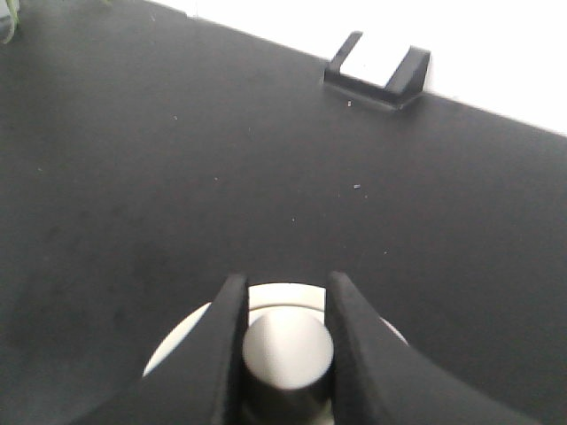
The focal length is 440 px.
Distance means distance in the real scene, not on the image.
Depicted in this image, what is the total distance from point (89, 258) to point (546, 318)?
44.0cm

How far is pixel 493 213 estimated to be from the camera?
0.510m

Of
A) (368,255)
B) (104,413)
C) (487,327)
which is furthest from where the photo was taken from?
(368,255)

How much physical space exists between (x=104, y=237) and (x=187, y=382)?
43.2cm

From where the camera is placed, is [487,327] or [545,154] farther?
[545,154]

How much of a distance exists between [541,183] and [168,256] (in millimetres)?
462

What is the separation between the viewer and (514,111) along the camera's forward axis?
67.8cm

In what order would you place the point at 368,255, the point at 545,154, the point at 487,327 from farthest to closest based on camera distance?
the point at 545,154
the point at 368,255
the point at 487,327

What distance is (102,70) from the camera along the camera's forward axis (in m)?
0.790

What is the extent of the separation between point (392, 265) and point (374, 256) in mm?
20

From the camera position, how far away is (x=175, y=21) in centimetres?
100.8

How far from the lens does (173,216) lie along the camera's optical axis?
49.5 cm

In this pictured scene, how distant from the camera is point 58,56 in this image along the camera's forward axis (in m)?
0.834

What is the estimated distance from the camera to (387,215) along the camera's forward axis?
50.3 centimetres

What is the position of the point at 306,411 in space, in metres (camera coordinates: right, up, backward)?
(0.005, -0.047, -0.097)

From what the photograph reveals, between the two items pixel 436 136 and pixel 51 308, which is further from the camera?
pixel 436 136

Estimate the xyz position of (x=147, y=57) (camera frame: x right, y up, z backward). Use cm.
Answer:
(-26.0, 26.6, -83.6)

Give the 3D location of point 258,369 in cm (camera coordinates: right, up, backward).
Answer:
(-0.6, -3.9, -9.8)

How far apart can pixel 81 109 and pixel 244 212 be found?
1.161ft

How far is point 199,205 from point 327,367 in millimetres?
424

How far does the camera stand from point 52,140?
0.610 meters

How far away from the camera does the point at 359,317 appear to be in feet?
0.304

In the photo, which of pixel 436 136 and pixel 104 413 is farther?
pixel 436 136
